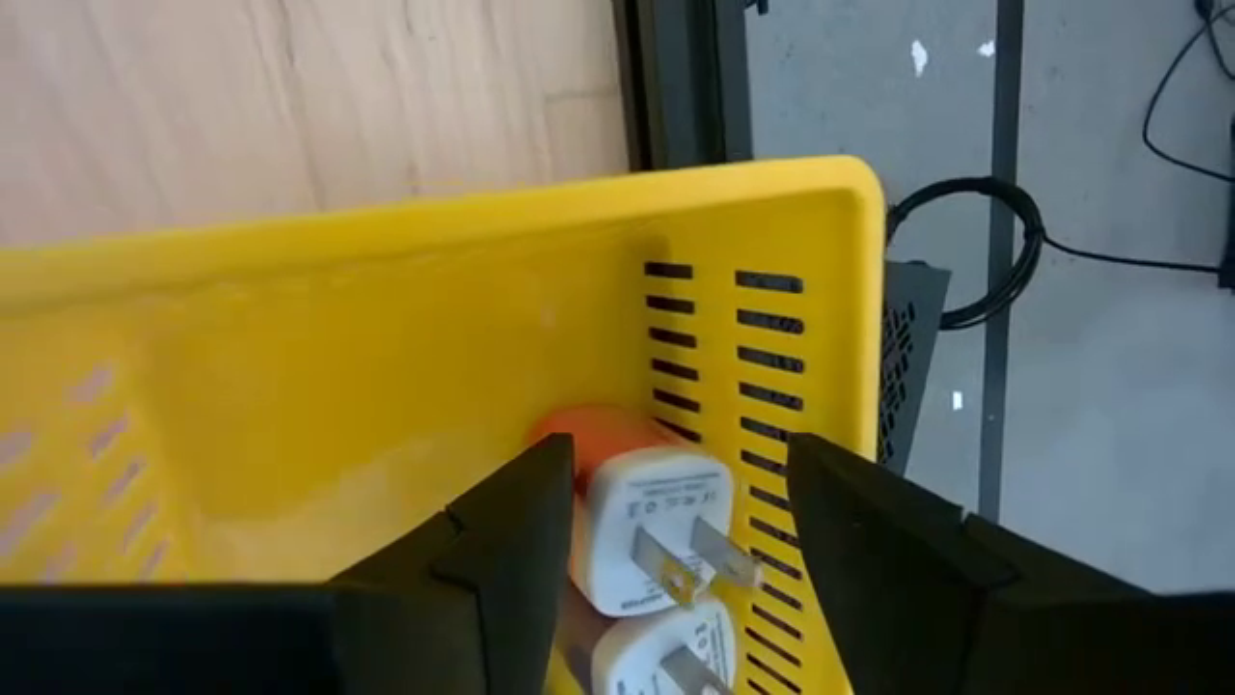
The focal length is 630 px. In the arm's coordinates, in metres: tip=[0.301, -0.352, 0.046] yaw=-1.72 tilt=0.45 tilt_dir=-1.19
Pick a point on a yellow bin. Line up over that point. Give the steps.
Yellow bin: at (386, 367)
Where the gripper would land: (667, 449)
Offset right in the image ~ -0.045 m
Offset up in the image ~ 0.013 m
Image right, in the arm's axes = (cos(yaw), sin(yaw)) = (cos(-1.72), sin(-1.72)) = (-0.149, -0.989)
Image up, in the arm's axes = (-sin(yaw), cos(yaw)) = (0.989, -0.149)
Move = offset right * image right + offset up * image up = -0.045 * (-0.149, -0.989) + 0.013 * (0.989, -0.149) = (0.020, 0.043) m
New position = tip + move = (0.301, -0.352) + (0.020, 0.043) = (0.321, -0.309) m
Length of the move = sqrt(0.020**2 + 0.043**2) = 0.047 m
Lined up to begin with (within 0.02 m)? 0.047 >= 0.02, so no
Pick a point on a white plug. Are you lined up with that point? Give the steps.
White plug: at (647, 522)
Where the gripper would land: (667, 449)
Offset right in the image ~ -0.004 m
Offset up in the image ~ -0.013 m
Image right, in the arm's axes = (cos(yaw), sin(yaw)) = (cos(-1.72), sin(-1.72)) = (-0.149, -0.989)
Image up, in the arm's axes = (-sin(yaw), cos(yaw)) = (0.989, -0.149)
Move = offset right * image right + offset up * image up = -0.004 * (-0.149, -0.989) + (-0.013) * (0.989, -0.149) = (-0.012, 0.006) m
New position = tip + move = (0.301, -0.352) + (-0.012, 0.006) = (0.289, -0.346) m
Length of the move = sqrt((-0.012)**2 + 0.006**2) = 0.013 m
Lined up (within 0.02 m)? 0.013 < 0.02, so yes
